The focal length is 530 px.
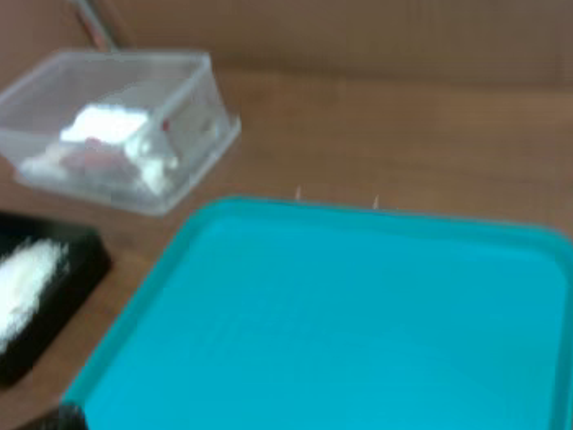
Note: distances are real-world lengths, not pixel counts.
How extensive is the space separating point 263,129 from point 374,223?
0.268 m

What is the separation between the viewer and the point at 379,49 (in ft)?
2.344

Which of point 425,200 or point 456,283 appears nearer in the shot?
point 456,283

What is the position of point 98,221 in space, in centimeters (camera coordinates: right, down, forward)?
(-23.4, 0.9, 69.3)

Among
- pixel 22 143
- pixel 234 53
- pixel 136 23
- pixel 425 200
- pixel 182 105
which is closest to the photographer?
pixel 425 200

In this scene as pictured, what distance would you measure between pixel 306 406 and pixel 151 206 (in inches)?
13.83

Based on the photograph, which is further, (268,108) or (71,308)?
(268,108)

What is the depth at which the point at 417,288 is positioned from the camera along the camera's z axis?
464mm

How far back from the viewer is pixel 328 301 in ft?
1.592

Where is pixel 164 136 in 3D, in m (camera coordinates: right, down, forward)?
(-0.140, -0.091, 0.639)

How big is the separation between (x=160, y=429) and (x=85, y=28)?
897 millimetres

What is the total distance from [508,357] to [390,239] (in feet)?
0.551

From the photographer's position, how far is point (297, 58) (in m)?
0.811

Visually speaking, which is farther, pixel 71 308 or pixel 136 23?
pixel 136 23

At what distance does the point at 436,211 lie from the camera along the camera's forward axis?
0.527m

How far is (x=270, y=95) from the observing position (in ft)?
2.613

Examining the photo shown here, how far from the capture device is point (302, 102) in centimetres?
75.8

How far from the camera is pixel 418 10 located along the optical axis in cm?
64.2

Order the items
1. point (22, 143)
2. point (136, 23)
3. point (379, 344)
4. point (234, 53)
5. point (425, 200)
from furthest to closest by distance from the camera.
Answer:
point (136, 23), point (234, 53), point (22, 143), point (425, 200), point (379, 344)

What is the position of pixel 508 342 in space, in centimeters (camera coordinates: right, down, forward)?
(17.5, 10.0, 39.8)

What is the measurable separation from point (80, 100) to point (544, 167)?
0.704 m

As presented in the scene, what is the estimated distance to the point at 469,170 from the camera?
556 mm

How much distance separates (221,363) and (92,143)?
0.309m
